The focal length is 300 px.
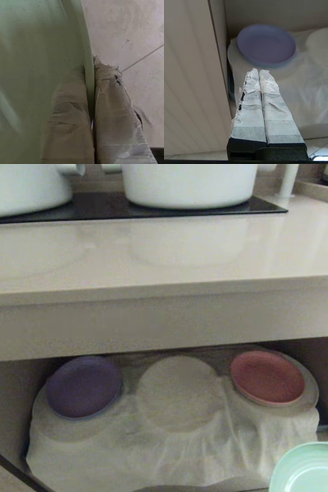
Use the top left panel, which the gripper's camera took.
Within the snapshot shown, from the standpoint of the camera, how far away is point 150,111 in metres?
0.763

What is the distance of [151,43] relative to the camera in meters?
0.730

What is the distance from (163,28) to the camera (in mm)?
717

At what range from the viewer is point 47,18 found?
0.138 metres

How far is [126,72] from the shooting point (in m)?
0.751

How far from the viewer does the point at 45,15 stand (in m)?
0.138

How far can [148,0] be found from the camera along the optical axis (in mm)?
711

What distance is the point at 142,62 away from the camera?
0.742 metres
